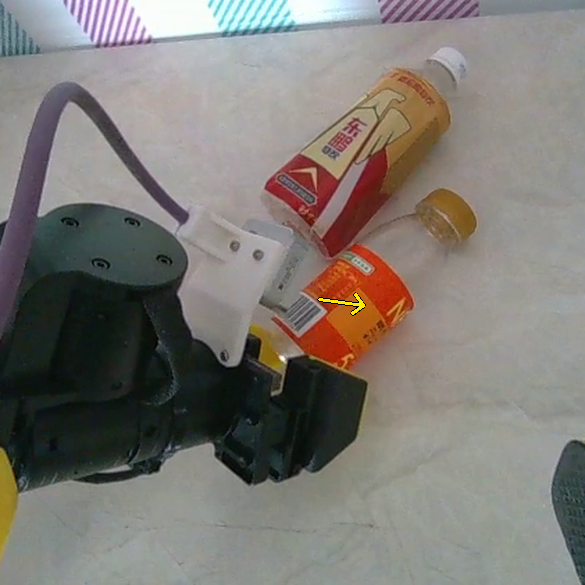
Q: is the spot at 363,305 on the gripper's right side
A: yes
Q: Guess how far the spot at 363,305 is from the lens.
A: approx. 33.6cm
